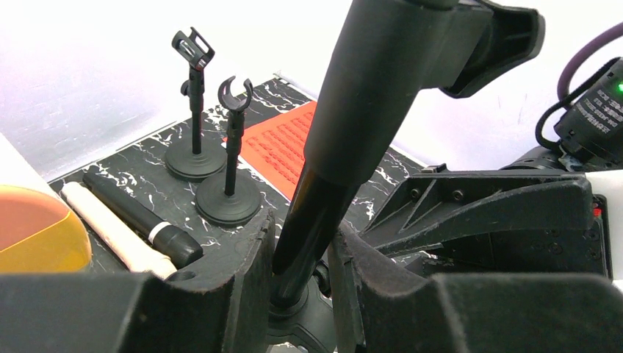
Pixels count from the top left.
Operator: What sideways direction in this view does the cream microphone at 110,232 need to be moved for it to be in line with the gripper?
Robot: Right
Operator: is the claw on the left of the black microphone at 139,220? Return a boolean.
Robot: False
